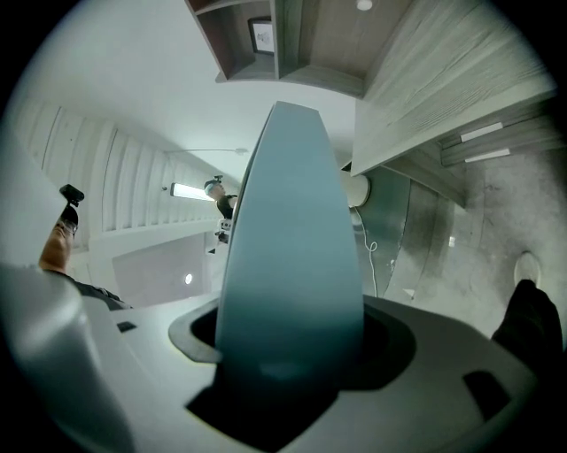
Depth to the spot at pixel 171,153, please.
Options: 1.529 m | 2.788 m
1.529 m
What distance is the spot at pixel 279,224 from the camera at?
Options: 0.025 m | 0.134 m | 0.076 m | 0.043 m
0.076 m
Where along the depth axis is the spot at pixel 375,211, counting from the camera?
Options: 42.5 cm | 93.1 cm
93.1 cm
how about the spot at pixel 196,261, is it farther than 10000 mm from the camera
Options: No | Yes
No
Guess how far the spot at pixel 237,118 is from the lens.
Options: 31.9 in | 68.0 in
31.9 in
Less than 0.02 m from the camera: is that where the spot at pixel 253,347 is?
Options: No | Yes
No
